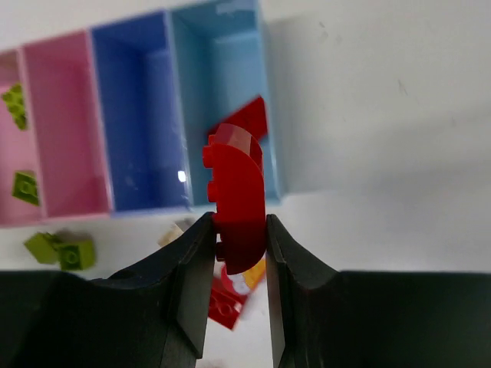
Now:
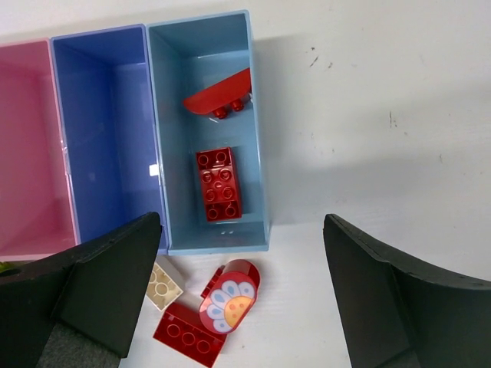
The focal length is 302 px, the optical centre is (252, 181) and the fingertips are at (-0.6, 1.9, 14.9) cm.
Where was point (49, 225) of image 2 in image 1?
[87, 199]
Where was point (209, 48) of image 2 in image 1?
[223, 30]
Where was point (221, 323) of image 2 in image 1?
[241, 285]
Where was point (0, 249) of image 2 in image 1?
[47, 215]
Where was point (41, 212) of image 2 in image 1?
[80, 188]
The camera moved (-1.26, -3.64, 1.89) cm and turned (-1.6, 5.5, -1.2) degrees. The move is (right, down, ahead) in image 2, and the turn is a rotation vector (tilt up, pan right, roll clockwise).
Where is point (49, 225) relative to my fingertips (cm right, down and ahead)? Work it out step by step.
In image 1: (87, 199)
Lens distortion: small
Corrected for the turn = (87, 199) rotated by (1.6, -5.5, 1.2) degrees = (47, 187)
Parallax in y = 187 - 225 = -38 px
Pixels from centre = 187 - 181 = 6 px
Depth = (focal length * move down - pixels from centre * move ahead) / parallax = (302 * (-3.64) - 6 * 1.89) / (-38) = (-1099.28 - 11.34) / (-38) = -1110.62 / (-38) = 29.2 cm
Right of the camera: about -19.9 cm
Down from the camera: about 4.2 cm
Offset = (right, down, depth) - fingertips = (-19.9, 4.2, 29.2) - (-0.6, 1.9, 14.9) = (-19.3, 2.3, 14.3) cm
Between the fingers? no
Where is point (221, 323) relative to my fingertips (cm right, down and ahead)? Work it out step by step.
In image 1: (241, 285)
Lens distortion: small
Corrected for the turn = (241, 285) rotated by (1.6, -5.5, 1.2) degrees = (210, 276)
Parallax in y = 276 - 323 = -47 px
Pixels from centre = 276 - 181 = 95 px
Depth = (focal length * move down - pixels from centre * move ahead) / parallax = (302 * (-3.64) - 95 * 1.89) / (-47) = (-1099.28 - 179.55) / (-47) = -1278.83 / (-47) = 27.2 cm
Right of the camera = (x - centre x) * depth / focal length = (221 - 252) * 27.2 / 302 = -2.8 cm
Down from the camera = (y - centre y) * depth / focal length = (323 - 181) * 27.2 / 302 = 12.8 cm
Offset = (right, down, depth) - fingertips = (-2.8, 12.8, 27.2) - (-0.6, 1.9, 14.9) = (-2.2, 10.9, 12.3) cm
Between the fingers? no
